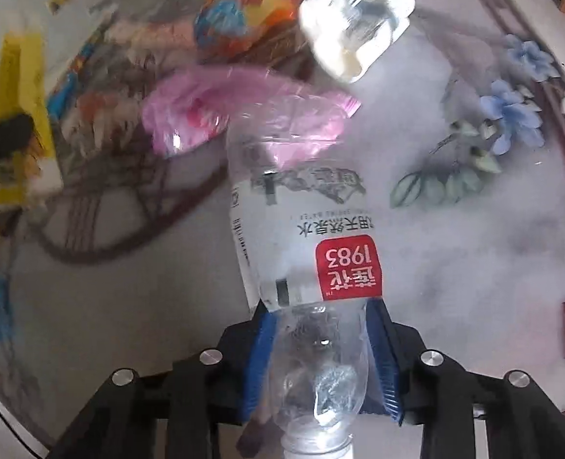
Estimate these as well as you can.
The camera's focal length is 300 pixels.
Work out whether point (221, 136) or point (166, 80) is the more distant one. Answer: point (221, 136)
I'd like the distance from the camera to point (331, 424). Answer: about 101mm
Point (398, 396) or point (561, 258), which one's closer? Answer: point (398, 396)
